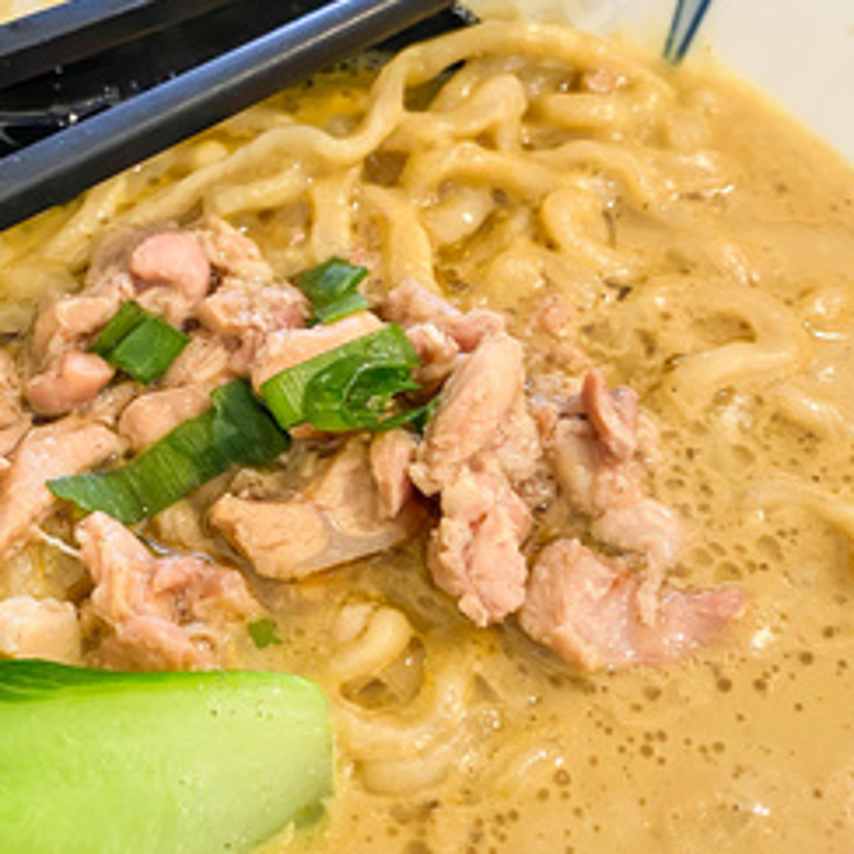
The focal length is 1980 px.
Q1. gripper aperture needed for the food garnish at (x=183, y=460)? Report lengths in meters.
A1. 0.008 metres

Q2. gripper aperture needed for the sliced chicken meat at (x=617, y=610)? Report lengths in meters.
A2. 0.014 metres

Q3. How long is the sliced chicken meat at (x=617, y=610) in actual size? Report lengths in meters.
A3. 0.027 metres

Q4. From the camera's point of view, which is nearer: the food garnish at (x=183, y=460) or the bok choy leaf at (x=75, y=831)?
A4. the bok choy leaf

